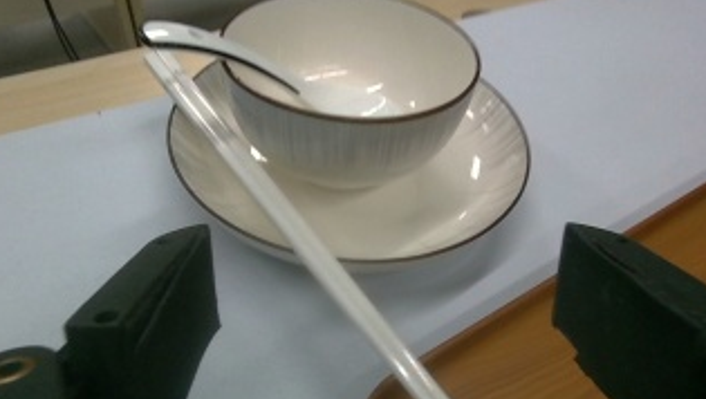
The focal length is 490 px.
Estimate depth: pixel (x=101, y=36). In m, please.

1.543

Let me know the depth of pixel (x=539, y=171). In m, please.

0.288

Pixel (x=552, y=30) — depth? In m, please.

0.418

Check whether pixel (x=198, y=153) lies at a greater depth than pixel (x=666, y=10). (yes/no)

No

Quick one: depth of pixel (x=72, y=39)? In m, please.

1.558

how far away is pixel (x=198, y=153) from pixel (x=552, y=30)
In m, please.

0.323

